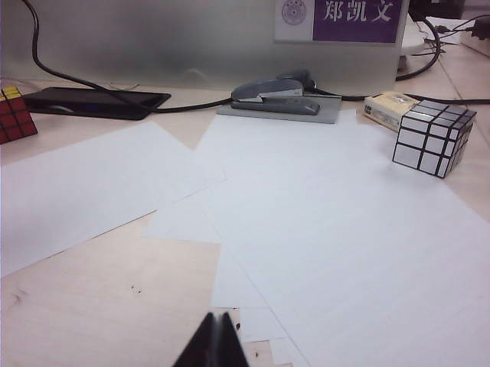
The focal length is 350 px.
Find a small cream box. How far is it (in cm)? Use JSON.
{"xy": [389, 108], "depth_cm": 45.9}
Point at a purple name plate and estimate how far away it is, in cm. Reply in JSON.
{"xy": [356, 15], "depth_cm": 49.9}
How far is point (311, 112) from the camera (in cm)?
50.9
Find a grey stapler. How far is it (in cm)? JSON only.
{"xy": [277, 95], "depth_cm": 51.8}
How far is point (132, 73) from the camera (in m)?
0.663
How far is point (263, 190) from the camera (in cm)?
36.8
